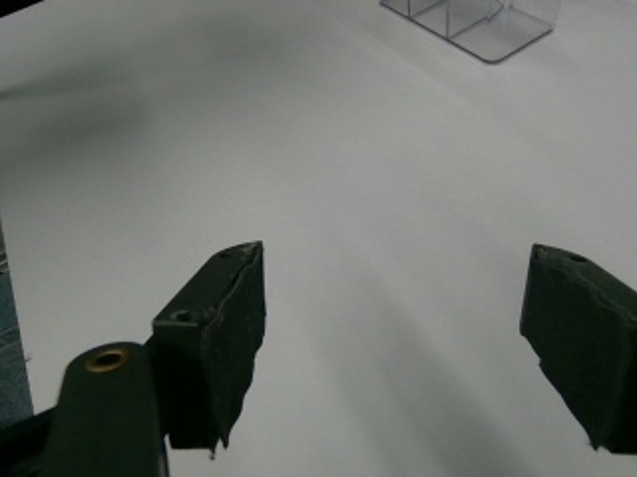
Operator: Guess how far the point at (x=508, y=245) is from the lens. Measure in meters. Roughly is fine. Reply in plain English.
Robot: From where the picture was taken, the point at (x=508, y=245) is about 0.19 m away.
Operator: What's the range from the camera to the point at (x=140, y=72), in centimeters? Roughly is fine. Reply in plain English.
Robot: The point at (x=140, y=72) is at a depth of 35 cm.
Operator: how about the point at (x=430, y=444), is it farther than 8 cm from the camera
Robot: yes
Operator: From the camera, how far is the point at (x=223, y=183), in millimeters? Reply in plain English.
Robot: The camera is separated from the point at (x=223, y=183) by 259 mm.
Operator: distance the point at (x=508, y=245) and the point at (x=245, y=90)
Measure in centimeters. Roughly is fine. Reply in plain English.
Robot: As the crow flies, the point at (x=508, y=245) to the point at (x=245, y=90) is 21 cm.
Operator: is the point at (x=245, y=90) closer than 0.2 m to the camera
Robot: no
